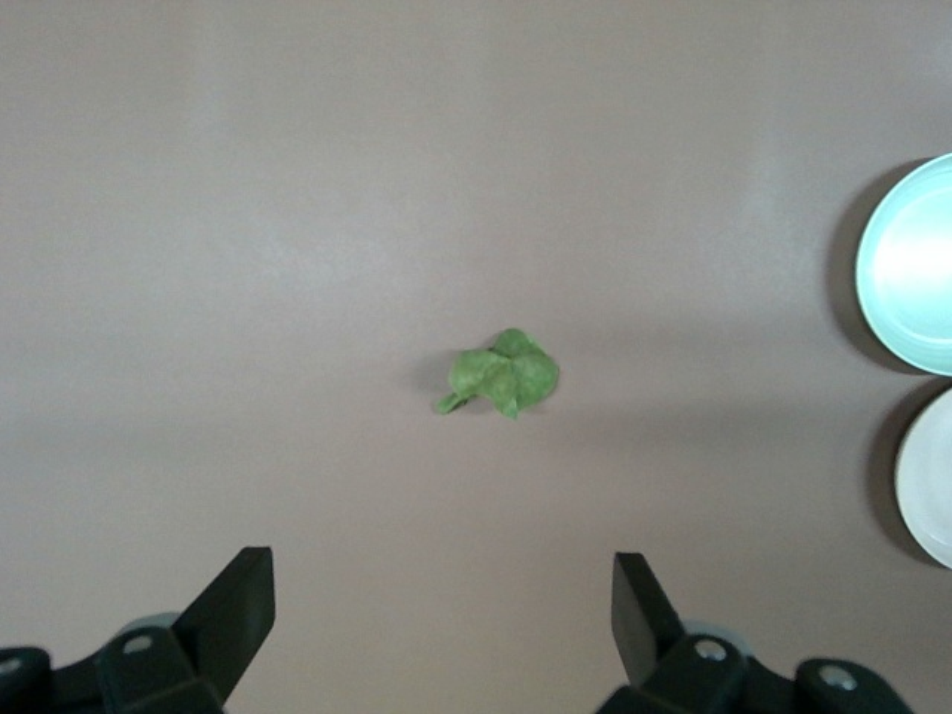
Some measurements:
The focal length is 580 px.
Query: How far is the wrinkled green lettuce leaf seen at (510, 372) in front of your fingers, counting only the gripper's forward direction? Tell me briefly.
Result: 14.1 inches from the fingertips.
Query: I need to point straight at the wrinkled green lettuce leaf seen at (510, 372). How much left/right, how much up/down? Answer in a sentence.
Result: The move is 1.5 inches to the right and 0.9 inches up.
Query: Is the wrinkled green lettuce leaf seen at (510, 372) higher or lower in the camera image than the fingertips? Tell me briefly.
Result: The wrinkled green lettuce leaf seen at (510, 372) is higher in the camera image.
